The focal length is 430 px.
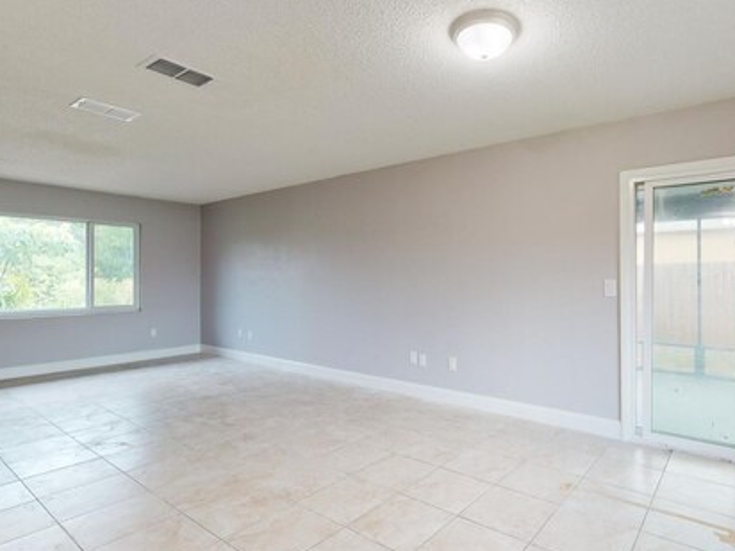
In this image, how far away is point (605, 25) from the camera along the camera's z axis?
2.02 meters

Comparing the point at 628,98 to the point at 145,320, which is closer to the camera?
the point at 628,98

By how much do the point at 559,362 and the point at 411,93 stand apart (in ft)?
8.19

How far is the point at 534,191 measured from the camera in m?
3.74

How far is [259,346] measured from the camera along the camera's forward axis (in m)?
6.90

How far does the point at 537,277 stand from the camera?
3699 mm

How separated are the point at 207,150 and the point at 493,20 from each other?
3.45 meters

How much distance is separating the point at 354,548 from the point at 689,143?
3.42 meters

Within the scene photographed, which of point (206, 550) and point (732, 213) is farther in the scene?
point (732, 213)

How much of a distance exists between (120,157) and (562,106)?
4.49 m

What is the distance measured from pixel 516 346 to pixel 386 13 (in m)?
2.88

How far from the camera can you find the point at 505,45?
7.08 ft

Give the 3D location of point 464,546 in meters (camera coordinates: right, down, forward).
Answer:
(0.49, 1.32, 2.05)

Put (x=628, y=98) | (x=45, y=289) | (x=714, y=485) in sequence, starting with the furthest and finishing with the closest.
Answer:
(x=45, y=289) > (x=628, y=98) > (x=714, y=485)

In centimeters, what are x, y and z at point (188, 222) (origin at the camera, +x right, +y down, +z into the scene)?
(-291, -90, 808)

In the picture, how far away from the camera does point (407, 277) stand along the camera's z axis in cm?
483

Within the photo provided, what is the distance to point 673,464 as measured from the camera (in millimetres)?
2675

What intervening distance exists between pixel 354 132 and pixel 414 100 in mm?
903

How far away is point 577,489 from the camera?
247 cm

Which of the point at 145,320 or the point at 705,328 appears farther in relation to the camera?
the point at 145,320

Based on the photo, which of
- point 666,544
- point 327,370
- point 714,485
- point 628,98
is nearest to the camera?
point 666,544

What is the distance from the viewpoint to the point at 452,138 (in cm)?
393

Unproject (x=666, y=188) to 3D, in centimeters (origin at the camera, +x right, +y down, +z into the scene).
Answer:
(232, -68, 301)
